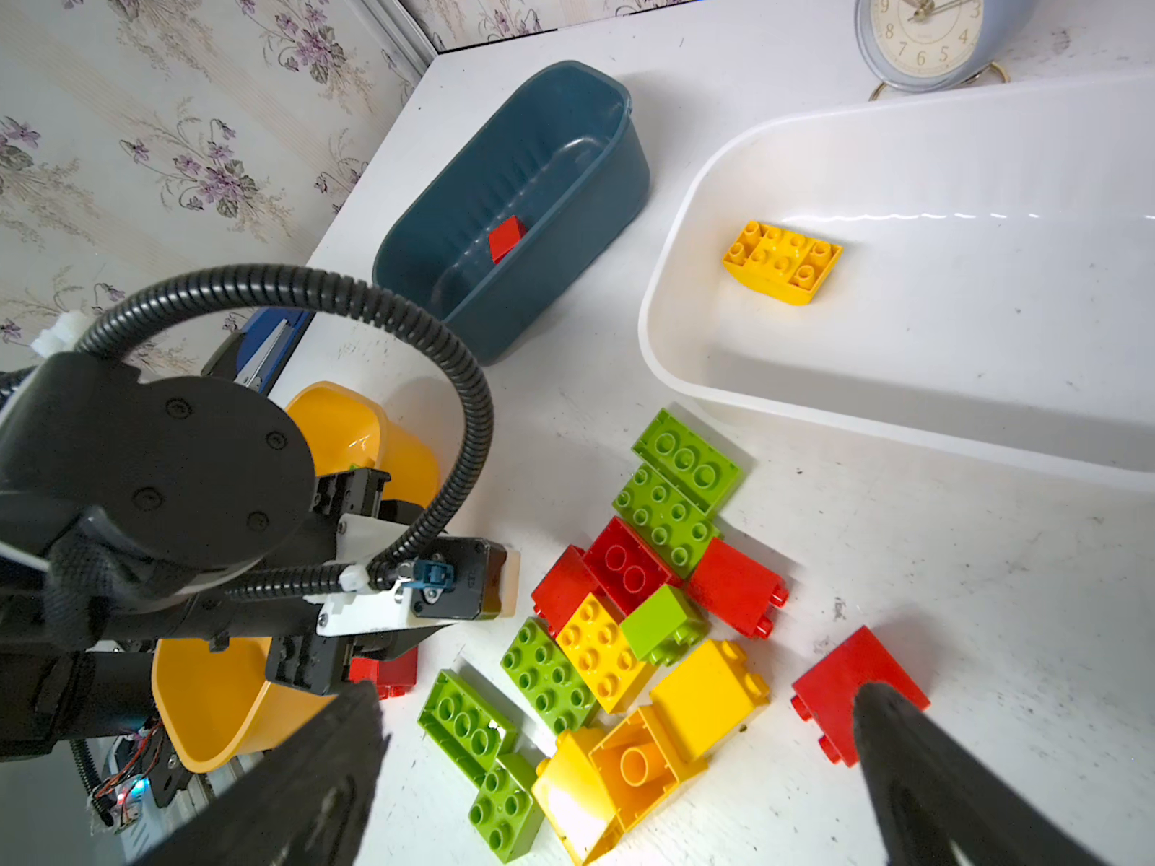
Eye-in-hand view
- The white tray located at [1049, 317] would vanish from the frame earliest under a pan in which direction, right or left? Format: JSON
- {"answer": "left"}
- If the items were numbered upward starting from the bottom of the picture, which of the oblong green lego located at [702, 473] or the green brick located at [543, 675] gets the larger number? Format: JSON
- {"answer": "the oblong green lego"}
